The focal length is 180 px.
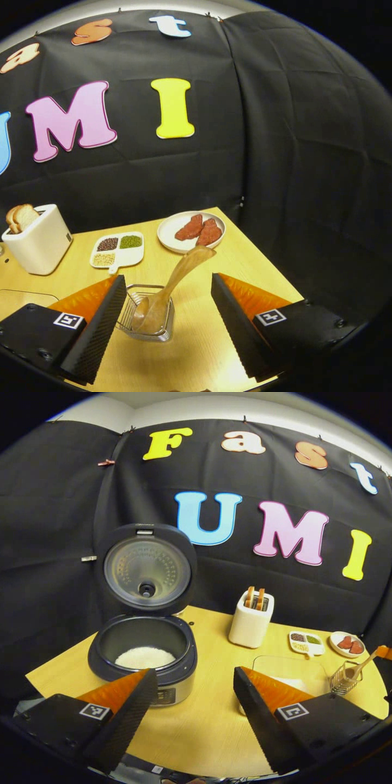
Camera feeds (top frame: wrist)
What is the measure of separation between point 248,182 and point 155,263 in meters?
0.65

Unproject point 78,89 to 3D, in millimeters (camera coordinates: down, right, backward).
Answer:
(-467, -412, -425)

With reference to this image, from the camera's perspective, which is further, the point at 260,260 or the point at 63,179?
the point at 63,179

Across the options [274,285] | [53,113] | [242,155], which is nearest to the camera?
[274,285]

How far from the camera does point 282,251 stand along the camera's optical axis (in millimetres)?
770

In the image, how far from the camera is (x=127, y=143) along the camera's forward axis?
0.59m

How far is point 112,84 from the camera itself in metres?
0.48

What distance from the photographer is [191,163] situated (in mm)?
725

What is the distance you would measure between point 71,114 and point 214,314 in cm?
79.6

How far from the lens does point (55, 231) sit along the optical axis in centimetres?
38.5

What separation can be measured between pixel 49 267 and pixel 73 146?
1.572ft

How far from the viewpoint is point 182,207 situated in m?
0.78

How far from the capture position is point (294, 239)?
71.3 cm

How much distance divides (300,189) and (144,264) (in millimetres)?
674

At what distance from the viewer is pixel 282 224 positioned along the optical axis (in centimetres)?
75.5

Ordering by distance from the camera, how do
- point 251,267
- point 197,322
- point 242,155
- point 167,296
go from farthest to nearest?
point 242,155
point 251,267
point 197,322
point 167,296

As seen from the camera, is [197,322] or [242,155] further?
[242,155]

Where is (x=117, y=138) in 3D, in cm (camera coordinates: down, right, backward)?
(-24.5, -28.3, -56.4)

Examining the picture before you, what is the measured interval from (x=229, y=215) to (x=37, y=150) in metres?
0.97

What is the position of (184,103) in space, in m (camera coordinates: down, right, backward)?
(-0.435, -0.029, -0.628)

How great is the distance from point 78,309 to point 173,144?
67.7cm

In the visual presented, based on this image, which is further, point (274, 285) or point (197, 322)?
point (274, 285)

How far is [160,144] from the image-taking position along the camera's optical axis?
64.6cm
